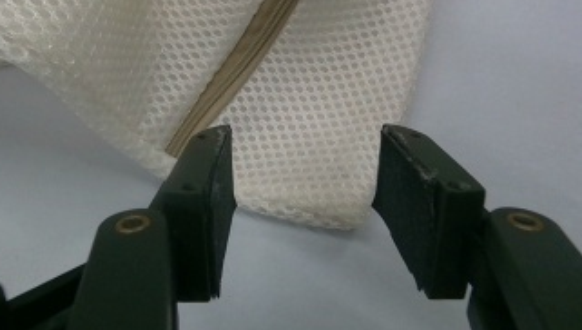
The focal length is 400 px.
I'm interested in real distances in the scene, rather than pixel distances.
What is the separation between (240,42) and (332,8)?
4.0 cm

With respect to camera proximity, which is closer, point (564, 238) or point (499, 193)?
point (564, 238)

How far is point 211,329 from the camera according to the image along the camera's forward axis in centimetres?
13.7

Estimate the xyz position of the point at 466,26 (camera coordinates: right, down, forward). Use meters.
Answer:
(0.079, -0.062, 0.174)

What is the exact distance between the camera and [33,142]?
0.575 ft

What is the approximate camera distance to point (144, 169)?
0.538 ft

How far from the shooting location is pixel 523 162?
0.480 ft

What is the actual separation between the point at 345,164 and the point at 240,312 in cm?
6.3

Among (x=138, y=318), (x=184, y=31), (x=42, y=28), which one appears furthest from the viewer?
(x=184, y=31)

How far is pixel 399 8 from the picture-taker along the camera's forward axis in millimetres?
156

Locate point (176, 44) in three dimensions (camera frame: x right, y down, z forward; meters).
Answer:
(-0.046, -0.048, 0.155)

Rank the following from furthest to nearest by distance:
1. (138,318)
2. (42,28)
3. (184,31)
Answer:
(184,31) > (42,28) > (138,318)

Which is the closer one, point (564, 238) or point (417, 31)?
point (564, 238)

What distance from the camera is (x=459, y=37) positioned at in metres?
0.172

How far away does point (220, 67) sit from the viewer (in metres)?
0.159

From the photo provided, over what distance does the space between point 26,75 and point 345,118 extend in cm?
16.2

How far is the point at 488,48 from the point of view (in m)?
0.168

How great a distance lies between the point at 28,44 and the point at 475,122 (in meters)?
0.156

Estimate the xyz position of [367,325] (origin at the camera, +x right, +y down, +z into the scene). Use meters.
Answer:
(0.025, 0.052, 0.132)

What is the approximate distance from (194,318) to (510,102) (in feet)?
0.475

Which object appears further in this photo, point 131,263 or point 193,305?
point 193,305

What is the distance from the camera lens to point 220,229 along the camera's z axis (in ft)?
0.264

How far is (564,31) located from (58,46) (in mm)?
195
